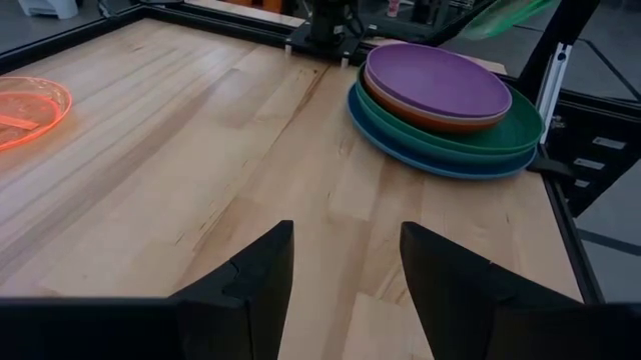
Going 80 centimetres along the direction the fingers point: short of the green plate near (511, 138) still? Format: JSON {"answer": false}
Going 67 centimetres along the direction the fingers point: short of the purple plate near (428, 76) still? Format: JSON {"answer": false}
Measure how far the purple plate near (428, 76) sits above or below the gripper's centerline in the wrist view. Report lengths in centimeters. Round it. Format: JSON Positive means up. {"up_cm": 4}
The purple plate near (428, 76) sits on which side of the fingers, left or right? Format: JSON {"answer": "right"}
